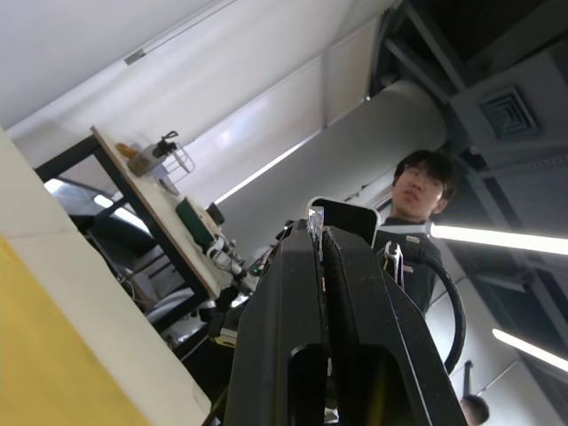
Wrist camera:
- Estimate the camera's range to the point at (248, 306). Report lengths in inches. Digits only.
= 3
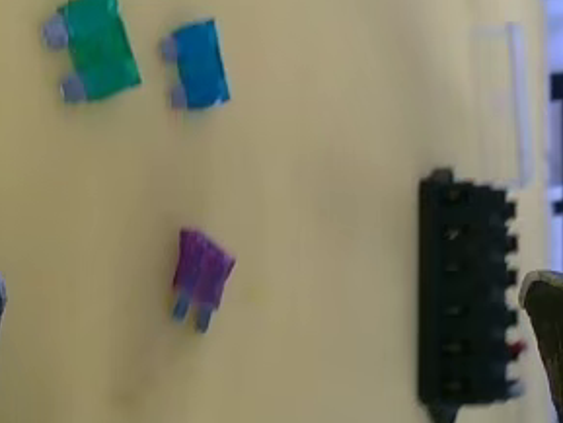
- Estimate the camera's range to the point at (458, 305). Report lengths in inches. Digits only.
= 13
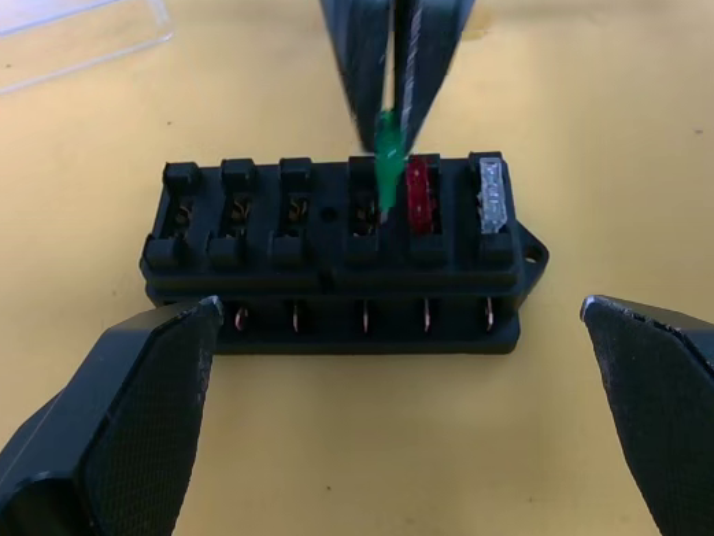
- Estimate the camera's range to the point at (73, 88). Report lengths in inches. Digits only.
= 8
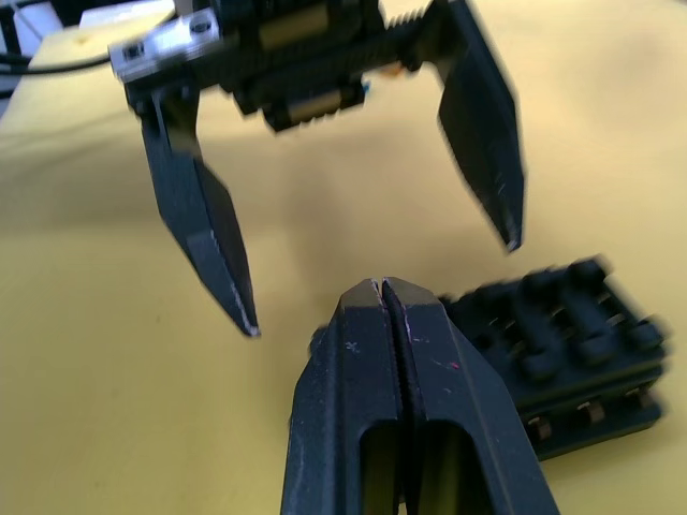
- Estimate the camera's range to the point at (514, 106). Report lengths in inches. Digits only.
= 5
